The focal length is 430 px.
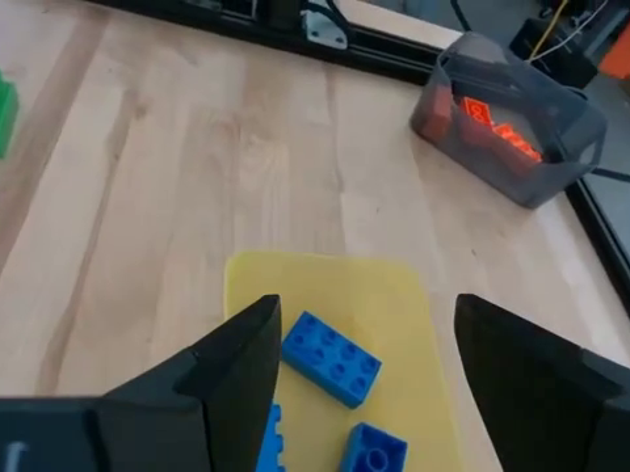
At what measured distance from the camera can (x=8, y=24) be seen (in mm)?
389

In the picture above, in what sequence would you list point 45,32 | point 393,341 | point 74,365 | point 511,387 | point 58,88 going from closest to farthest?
point 511,387 → point 74,365 → point 393,341 → point 58,88 → point 45,32

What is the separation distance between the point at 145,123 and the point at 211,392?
355mm

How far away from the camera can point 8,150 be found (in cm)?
31.5

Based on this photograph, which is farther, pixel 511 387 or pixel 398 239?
pixel 398 239

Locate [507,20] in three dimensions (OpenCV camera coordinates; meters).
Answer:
(1.364, -1.530, 2.959)

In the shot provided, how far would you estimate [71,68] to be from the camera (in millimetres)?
380

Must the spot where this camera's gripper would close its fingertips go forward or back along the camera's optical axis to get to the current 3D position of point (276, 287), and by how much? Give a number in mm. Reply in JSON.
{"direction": "forward", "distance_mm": 164}

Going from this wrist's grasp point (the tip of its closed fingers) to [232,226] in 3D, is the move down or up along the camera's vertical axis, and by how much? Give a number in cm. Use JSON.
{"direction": "up", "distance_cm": 2.7}

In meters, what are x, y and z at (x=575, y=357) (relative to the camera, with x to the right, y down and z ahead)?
(0.043, 0.020, 0.069)

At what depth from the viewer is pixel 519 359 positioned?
0.07m

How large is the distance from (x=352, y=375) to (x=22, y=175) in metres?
0.27

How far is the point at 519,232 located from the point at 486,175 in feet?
0.24

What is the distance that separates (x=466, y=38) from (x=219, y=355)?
1.752 feet

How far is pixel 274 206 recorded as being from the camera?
1.177ft

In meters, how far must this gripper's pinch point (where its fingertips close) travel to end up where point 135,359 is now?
0.20

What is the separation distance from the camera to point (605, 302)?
1.347ft

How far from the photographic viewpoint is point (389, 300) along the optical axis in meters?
0.30

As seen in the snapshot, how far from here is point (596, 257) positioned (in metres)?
0.45

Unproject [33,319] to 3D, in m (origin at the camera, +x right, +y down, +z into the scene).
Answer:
(-0.167, 0.050, 0.255)

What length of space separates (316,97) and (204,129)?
139 millimetres

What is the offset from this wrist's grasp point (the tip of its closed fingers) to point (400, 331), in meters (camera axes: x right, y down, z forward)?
(0.051, 0.052, 0.207)

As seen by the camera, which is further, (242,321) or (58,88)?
(58,88)

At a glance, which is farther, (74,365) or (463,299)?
(74,365)

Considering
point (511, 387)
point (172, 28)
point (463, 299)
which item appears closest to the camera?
point (511, 387)

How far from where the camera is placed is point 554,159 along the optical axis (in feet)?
1.69

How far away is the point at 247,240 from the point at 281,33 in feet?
0.92
